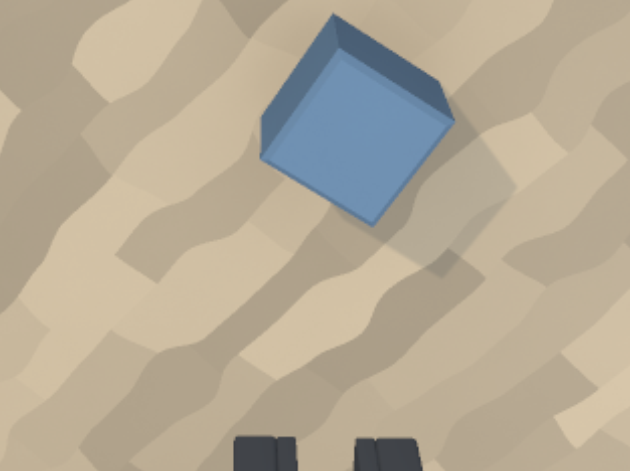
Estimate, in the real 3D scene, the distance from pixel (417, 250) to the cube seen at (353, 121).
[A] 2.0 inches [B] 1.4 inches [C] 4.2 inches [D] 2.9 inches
A
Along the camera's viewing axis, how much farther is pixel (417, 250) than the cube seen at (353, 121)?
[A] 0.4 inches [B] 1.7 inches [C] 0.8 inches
B
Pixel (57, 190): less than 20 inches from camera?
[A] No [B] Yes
B
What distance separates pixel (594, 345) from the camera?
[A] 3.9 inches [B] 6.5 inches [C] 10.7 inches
C
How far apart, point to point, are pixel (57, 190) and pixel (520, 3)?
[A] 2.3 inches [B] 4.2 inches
B
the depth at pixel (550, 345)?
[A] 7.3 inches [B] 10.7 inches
B
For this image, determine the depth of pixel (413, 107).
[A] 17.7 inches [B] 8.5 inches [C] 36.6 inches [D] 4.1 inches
B
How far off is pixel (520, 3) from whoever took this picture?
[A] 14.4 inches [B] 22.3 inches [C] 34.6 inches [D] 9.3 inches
D
